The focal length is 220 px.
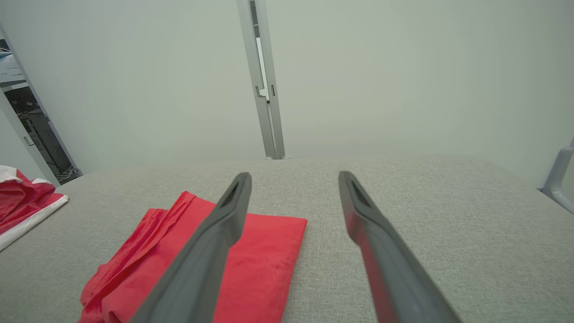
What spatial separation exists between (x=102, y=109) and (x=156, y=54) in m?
0.366

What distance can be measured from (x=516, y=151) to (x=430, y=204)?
68.7 cm

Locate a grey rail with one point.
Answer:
[558,179]

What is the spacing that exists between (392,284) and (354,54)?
0.717m

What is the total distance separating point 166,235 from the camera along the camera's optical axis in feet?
0.893

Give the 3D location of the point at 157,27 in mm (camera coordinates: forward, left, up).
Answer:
(709, 426, 440)

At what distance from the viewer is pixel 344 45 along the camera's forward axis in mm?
653

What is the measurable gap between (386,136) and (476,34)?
364 mm

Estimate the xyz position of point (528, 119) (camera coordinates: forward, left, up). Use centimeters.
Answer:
(65.9, -76.0, 13.3)

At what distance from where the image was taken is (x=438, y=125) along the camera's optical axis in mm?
714

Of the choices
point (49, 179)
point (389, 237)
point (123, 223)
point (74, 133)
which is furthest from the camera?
point (74, 133)

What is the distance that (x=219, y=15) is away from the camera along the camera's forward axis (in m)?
0.667

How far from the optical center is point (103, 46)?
76.3cm

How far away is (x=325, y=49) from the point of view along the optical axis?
0.666 metres

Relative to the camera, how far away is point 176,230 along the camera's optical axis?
277mm

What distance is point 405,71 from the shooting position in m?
0.659

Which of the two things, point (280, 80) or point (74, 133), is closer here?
point (280, 80)

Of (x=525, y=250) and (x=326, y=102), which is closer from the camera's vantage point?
(x=525, y=250)
